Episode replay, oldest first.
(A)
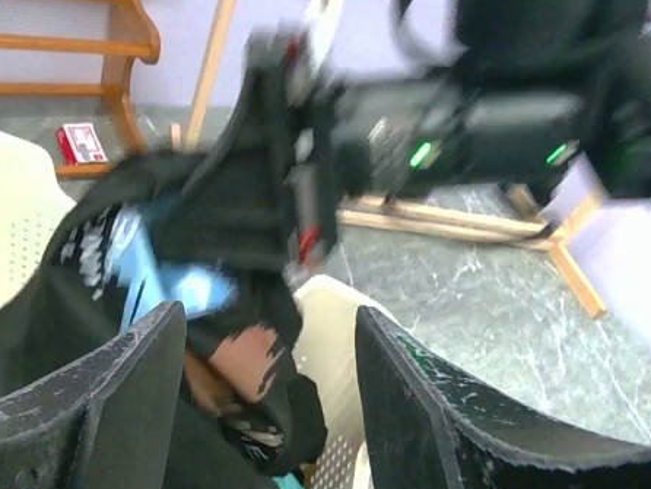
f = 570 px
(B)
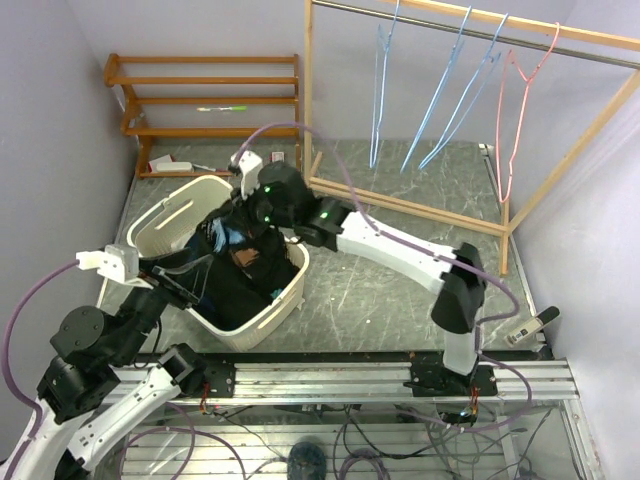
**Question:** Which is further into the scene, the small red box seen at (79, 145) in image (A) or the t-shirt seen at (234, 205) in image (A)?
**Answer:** small red box

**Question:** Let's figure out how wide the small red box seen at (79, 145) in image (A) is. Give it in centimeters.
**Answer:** 4.6

